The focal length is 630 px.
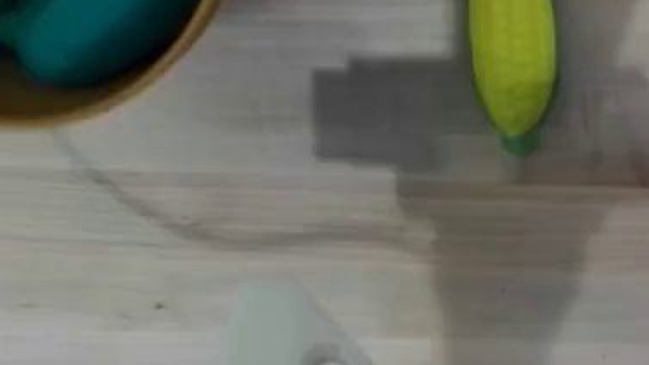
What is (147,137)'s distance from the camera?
306 millimetres

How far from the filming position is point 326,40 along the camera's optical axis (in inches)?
11.18

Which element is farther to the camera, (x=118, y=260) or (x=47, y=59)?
(x=118, y=260)

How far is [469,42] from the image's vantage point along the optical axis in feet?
0.906

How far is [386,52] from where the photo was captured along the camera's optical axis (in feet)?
0.925

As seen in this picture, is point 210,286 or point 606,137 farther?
point 210,286

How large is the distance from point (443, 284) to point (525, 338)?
0.053m

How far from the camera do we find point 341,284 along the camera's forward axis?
0.314 m

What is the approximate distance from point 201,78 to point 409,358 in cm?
17.1

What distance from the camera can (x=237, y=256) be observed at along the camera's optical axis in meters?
0.317

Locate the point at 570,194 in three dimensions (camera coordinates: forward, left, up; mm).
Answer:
(288, -117, -5)

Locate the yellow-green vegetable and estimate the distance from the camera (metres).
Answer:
(513, 25), 0.234 metres

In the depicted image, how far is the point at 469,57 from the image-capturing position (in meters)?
0.277

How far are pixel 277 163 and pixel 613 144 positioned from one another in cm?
15.6

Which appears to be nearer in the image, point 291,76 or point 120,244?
point 291,76

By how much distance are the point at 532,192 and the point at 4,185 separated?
25.0 centimetres

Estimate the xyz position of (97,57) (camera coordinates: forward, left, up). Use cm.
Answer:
(20.9, 6.9, 3.8)

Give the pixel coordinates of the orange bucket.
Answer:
(199,16)

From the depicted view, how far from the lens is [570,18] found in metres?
0.268
